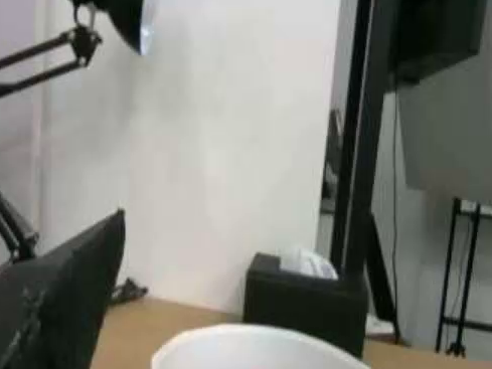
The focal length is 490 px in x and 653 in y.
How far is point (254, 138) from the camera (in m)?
0.888
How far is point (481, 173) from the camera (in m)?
1.819
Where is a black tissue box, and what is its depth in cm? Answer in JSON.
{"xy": [304, 300], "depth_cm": 78.2}
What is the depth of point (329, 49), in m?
0.857
